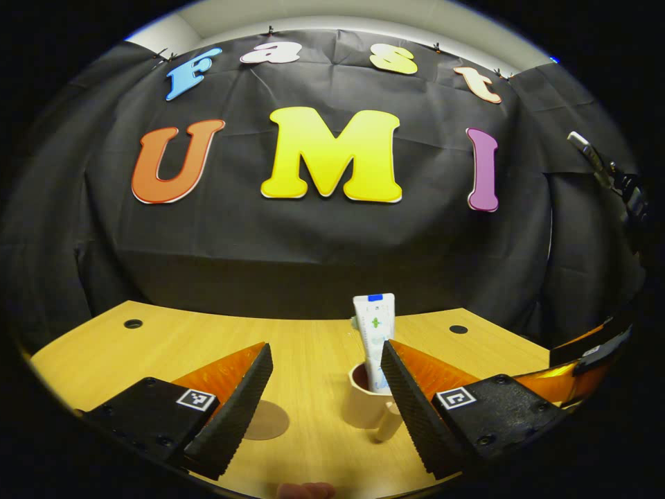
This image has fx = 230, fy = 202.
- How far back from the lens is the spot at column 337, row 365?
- 12.4 inches
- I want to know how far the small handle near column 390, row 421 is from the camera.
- 5.5 inches
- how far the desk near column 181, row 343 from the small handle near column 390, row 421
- 14.9 inches
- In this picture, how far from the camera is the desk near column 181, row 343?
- 12.1 inches
